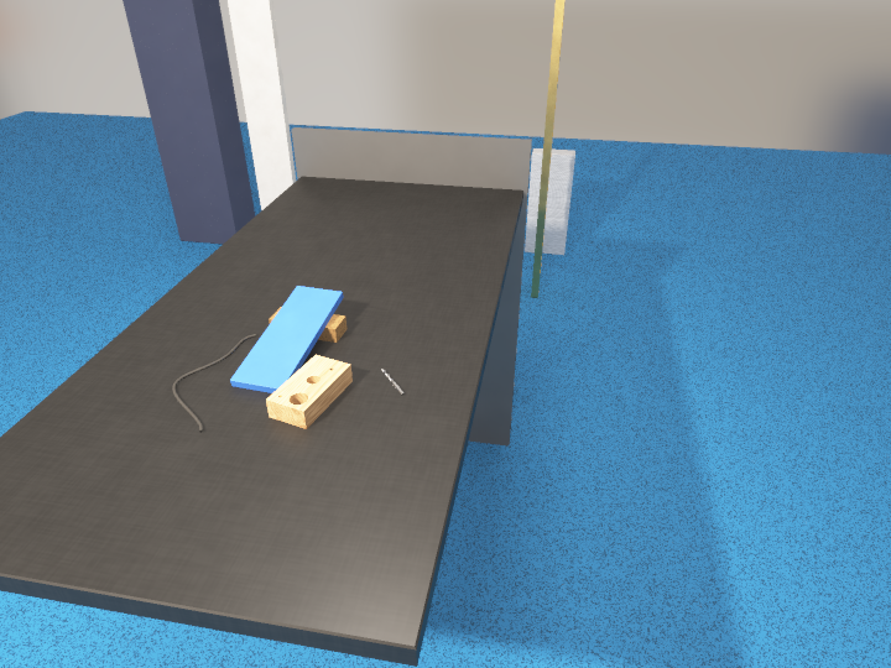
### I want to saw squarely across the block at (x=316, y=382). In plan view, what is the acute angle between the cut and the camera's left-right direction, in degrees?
24°

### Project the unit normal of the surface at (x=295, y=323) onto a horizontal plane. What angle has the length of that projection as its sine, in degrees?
10°

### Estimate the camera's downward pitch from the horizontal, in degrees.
32°

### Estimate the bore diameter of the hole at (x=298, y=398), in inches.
1 inch

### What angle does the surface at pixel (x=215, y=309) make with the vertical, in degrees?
90°

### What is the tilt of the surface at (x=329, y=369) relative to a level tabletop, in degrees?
0°

